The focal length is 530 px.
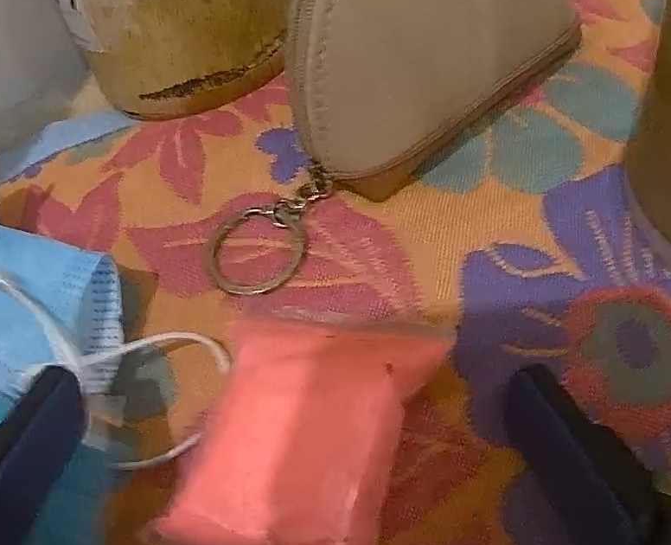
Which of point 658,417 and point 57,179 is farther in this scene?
point 57,179

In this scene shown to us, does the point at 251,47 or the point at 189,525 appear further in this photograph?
the point at 251,47

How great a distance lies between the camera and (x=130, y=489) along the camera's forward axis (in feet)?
0.399

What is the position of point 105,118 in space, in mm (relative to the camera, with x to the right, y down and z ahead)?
(-98, -65, 207)

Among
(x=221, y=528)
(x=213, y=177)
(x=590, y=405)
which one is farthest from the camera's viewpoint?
(x=213, y=177)

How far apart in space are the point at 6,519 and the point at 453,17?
0.500 ft

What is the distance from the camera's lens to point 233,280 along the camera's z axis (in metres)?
0.151

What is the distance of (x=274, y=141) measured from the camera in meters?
0.177

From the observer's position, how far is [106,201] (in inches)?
6.97

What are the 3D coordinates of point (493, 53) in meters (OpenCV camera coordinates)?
(0.048, -0.064, 0.146)

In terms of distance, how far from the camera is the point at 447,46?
0.440 ft

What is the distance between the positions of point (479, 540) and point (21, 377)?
0.389 ft

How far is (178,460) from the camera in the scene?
0.409ft

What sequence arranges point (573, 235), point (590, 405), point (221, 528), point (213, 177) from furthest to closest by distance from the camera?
point (213, 177) > point (573, 235) > point (590, 405) > point (221, 528)

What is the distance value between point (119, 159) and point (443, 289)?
0.418 ft

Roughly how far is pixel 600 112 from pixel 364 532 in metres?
0.150

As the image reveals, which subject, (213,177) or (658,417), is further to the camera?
(213,177)

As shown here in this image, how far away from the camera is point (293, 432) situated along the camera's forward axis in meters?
0.100

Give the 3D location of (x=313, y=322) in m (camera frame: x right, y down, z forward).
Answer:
(-0.006, 0.013, 0.141)

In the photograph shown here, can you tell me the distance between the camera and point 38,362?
0.403 feet

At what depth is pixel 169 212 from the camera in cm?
16.9

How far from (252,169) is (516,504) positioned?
0.127 metres
